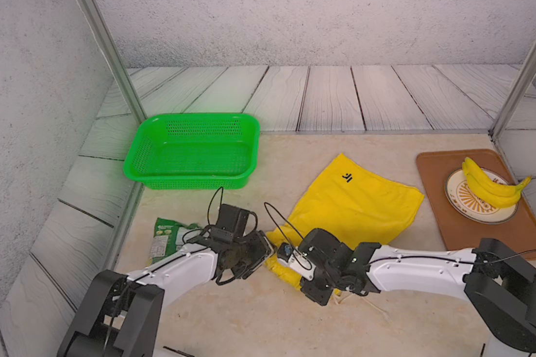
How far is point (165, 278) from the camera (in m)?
0.514
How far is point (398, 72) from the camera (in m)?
1.100
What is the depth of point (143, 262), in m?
0.936
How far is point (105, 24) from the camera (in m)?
0.967
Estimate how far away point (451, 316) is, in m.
0.849
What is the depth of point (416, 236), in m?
0.987
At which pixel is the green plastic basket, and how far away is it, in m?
(165, 151), 1.180 m
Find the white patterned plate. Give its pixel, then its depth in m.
(460, 194), 1.058 m
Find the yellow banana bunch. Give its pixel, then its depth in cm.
(507, 196), 100.6 cm
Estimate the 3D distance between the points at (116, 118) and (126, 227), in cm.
32.0
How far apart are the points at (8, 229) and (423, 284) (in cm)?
73.1
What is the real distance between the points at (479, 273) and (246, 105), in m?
0.870
